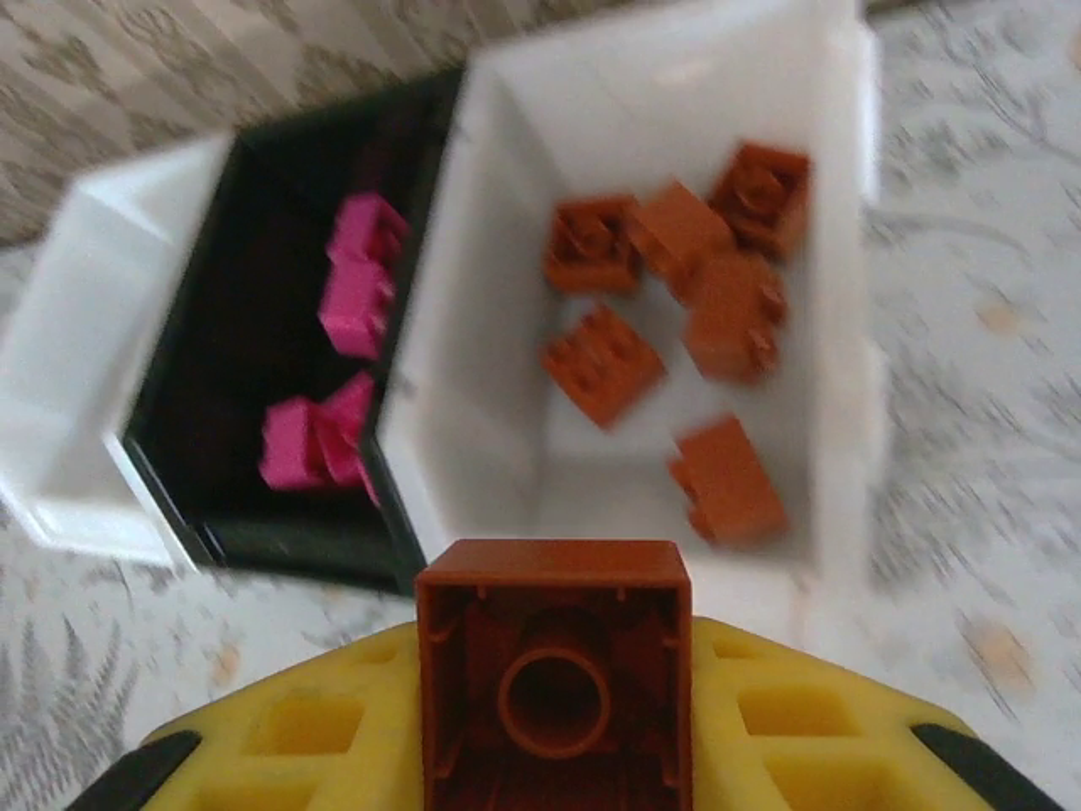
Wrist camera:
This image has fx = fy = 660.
The camera is separated from the small orange-brown plastic brick seen at (x=602, y=364) by 8.9 inches.
The real width of the orange brick seen at (x=737, y=507) is roughly 0.9 inches.
The longest side of the orange brick seen at (x=737, y=507) is approximately 1.4 inches.
To fit around the small orange-brown plastic brick seen at (x=602, y=364), the fingers should spread 1.2 inches.
The z-distance from the camera to the orange brick seen at (x=737, y=507) is 7.0 inches.
Looking at the orange-brown lego seen at (x=678, y=232) and the black container, the one further back is the black container.
